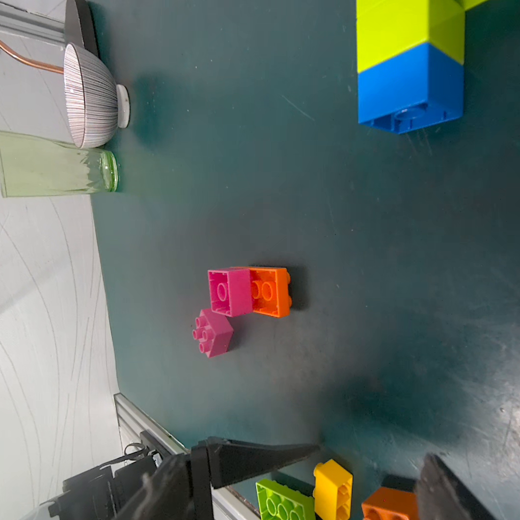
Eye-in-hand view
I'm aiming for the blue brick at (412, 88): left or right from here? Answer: right
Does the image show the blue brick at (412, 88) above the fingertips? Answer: yes
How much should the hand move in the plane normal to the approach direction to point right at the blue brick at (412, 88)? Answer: right by 43 millimetres and up by 94 millimetres
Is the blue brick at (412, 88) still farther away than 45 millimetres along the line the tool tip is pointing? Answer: yes
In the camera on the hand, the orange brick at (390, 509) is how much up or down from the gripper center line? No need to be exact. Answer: down by 88 millimetres
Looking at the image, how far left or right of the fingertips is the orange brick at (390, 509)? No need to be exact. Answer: right by 48 millimetres
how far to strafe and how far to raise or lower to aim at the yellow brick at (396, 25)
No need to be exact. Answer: right by 37 millimetres and up by 115 millimetres
